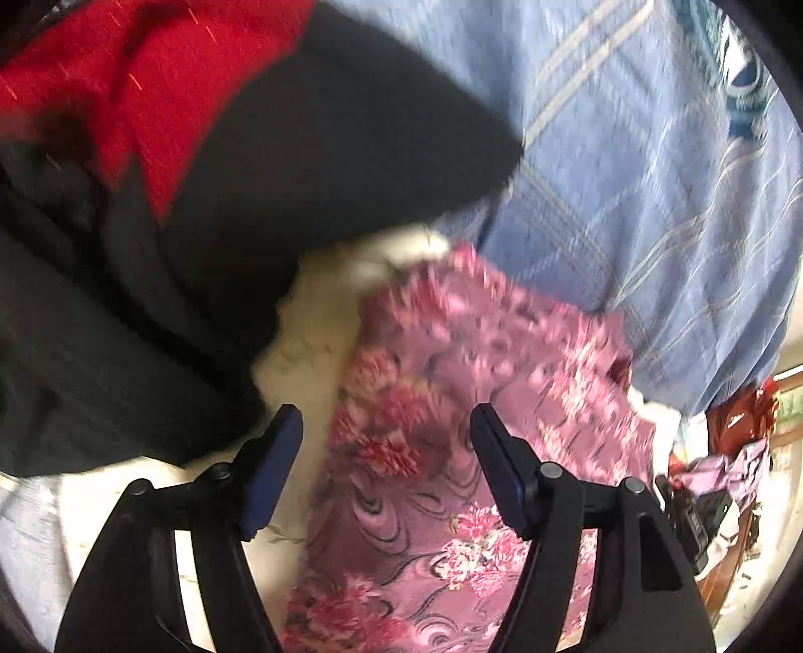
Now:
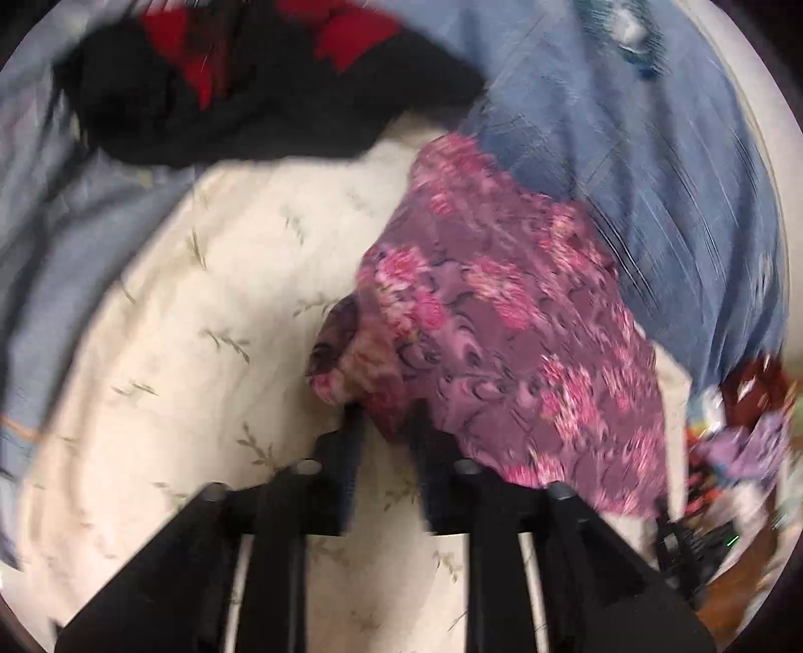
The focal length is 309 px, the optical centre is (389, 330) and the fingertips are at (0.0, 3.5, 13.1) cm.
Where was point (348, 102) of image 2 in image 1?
[208, 237]
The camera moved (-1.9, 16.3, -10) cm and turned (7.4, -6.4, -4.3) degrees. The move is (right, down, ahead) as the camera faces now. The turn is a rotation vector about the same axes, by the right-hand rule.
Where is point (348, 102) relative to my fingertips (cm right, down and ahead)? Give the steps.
In image 1: (208, 237)
Lens distortion: too large to triangulate
Estimated depth ≈ 19.6 cm
Right of the camera ≈ -3.3 cm
Down from the camera ≈ -18.2 cm
From the fingertips = (right, down, depth) − fingertips = (-3.3, -18.2, 19.6) − (0.0, 3.5, 13.1) = (-3.3, -21.7, 6.5) cm
Is that point where the fingertips would close? no
